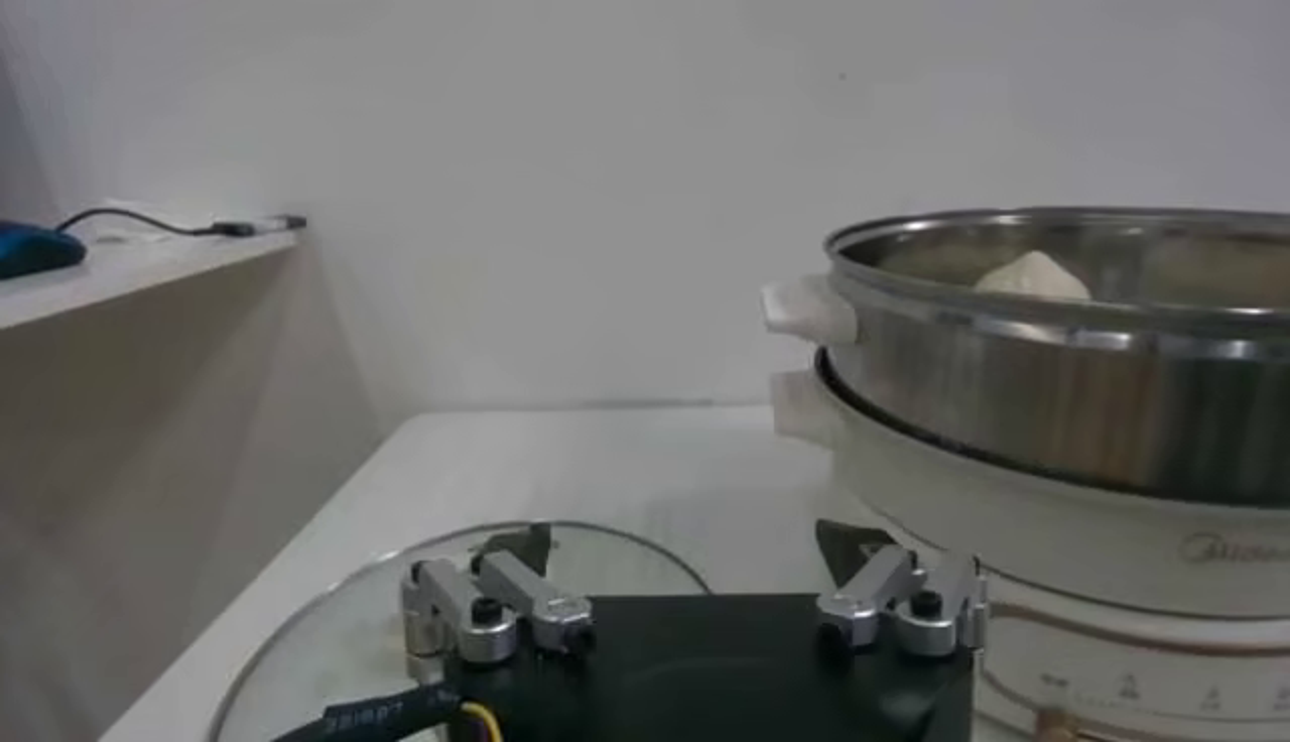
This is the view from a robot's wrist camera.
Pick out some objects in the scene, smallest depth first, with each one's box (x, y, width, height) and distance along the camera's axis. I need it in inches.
stainless steel steamer basket: [810, 208, 480, 300]; 9.2 in
white electric steamer pot: [764, 210, 526, 532]; 9.9 in
blue computer mouse: [0, 220, 87, 58]; 18.4 in
black USB cable: [54, 208, 254, 30]; 24.8 in

